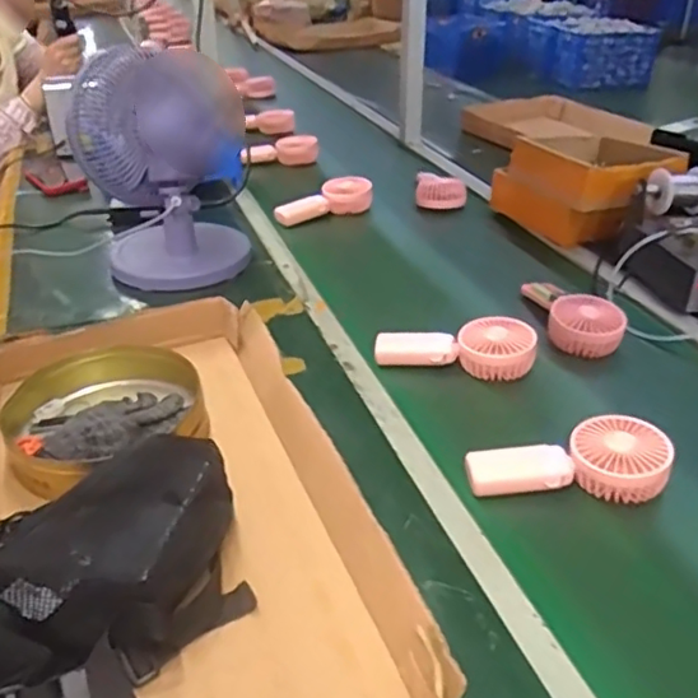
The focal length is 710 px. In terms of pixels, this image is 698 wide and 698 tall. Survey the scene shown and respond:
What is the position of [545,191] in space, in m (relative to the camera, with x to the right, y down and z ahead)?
(0.306, -0.244, 1.106)

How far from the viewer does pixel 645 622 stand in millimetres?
552

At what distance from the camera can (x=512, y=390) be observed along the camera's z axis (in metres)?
0.803

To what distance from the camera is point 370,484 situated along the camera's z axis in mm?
643

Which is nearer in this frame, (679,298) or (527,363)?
(527,363)

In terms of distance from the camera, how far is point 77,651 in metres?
0.490

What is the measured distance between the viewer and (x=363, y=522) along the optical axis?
55.4 centimetres

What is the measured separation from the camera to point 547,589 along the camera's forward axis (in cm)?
57.9

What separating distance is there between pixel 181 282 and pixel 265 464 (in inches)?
16.42

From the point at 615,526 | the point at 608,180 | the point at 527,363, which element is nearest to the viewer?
the point at 615,526

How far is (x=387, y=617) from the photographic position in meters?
0.509

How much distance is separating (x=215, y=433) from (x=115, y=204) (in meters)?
0.655

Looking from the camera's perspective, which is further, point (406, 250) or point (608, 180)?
point (406, 250)

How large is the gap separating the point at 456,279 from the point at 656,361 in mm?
451

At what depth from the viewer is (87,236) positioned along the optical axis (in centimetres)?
115.5

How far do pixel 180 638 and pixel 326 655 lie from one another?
0.350 ft

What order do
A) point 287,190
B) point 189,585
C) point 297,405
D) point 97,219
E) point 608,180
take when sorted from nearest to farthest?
point 189,585 < point 297,405 < point 608,180 < point 97,219 < point 287,190

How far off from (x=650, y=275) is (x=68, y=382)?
70.8cm

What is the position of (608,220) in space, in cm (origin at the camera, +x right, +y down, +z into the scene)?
(40.4, -19.9, 110.9)

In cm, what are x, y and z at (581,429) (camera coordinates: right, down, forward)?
(21.9, 7.6, 67.0)

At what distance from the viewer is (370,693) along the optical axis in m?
0.482

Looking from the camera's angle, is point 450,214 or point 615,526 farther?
point 450,214

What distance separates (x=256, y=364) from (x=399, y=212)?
579mm
